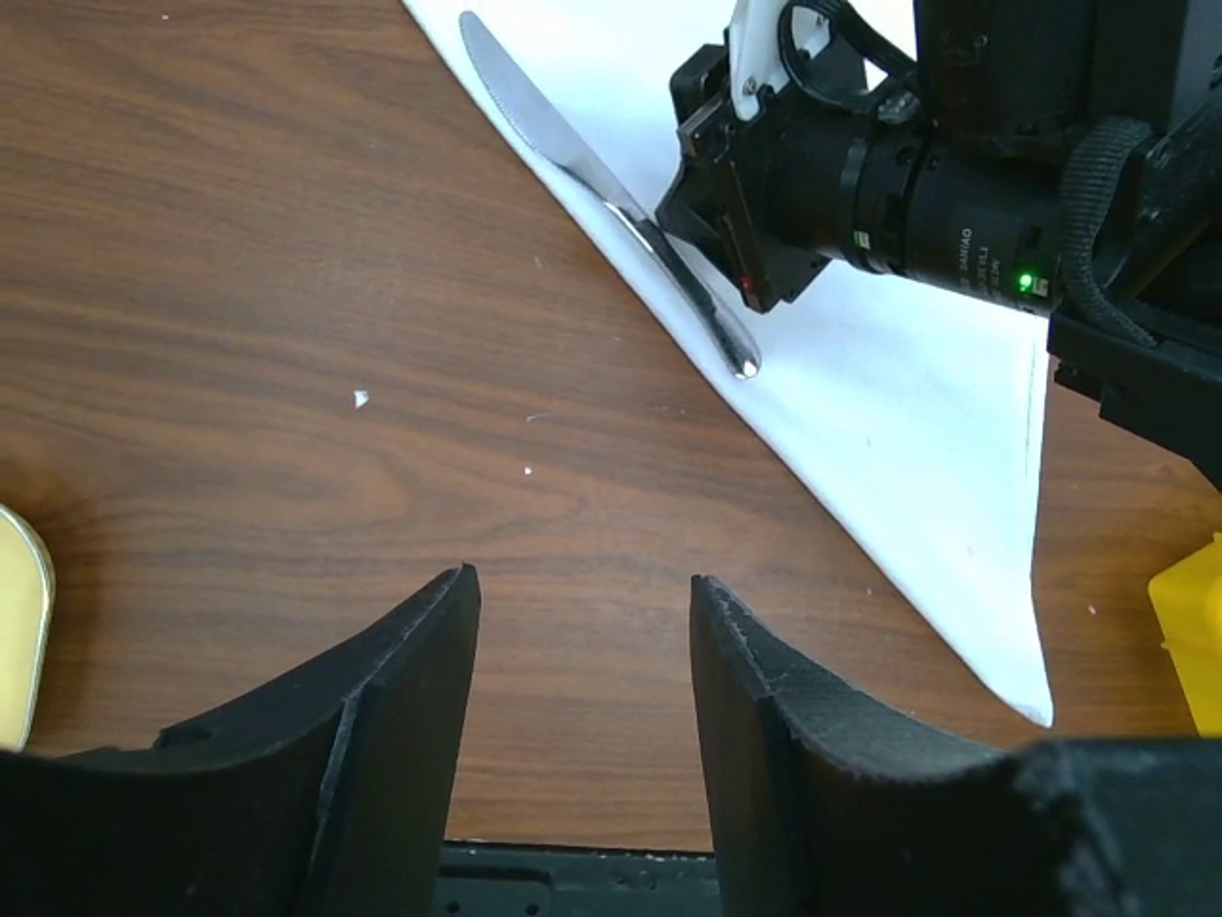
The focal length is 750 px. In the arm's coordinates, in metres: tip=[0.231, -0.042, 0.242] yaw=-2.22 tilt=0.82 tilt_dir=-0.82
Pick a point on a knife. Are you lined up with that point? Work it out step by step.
Knife: pixel (531, 115)
Going straight down, the gripper lands at: (518, 496)
Offset right in the image ≈ 0.006 m
Offset up in the image ≈ 0.186 m
Image right, in the arm's axes = (cos(yaw), sin(yaw)) = (cos(-2.22), sin(-2.22)) = (-0.605, -0.797)
Image up, in the arm's axes = (-sin(yaw), cos(yaw)) = (0.797, -0.605)
Move = offset right × image right + offset up × image up = 0.006 × (-0.605, -0.797) + 0.186 × (0.797, -0.605) = (0.145, -0.117) m
Goal = tip + move = (0.231, -0.042) + (0.145, -0.117) = (0.376, -0.159) m
Distance to move = √(0.145² + (-0.117)²) = 0.186 m
Lined up (within 0.02 m)? 0.186 ≥ 0.02, so no
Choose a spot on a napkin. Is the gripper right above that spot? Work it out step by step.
Napkin: pixel (898, 392)
Going straight down, the gripper lands at: (518, 496)
Offset right in the image ≈ 0.209 m
Offset up in the image ≈ 0.055 m
Image right, in the arm's axes = (cos(yaw), sin(yaw)) = (cos(-2.22), sin(-2.22)) = (-0.605, -0.797)
Image up, in the arm's axes = (-sin(yaw), cos(yaw)) = (0.797, -0.605)
Move = offset right × image right + offset up × image up = 0.209 × (-0.605, -0.797) + 0.055 × (0.797, -0.605) = (-0.083, -0.200) m
Goal = tip + move = (0.231, -0.042) + (-0.083, -0.200) = (0.148, -0.242) m
Distance to move = √((-0.083)² + (-0.200)²) = 0.217 m
Lined up (within 0.02 m)? 0.217 ≥ 0.02, so no
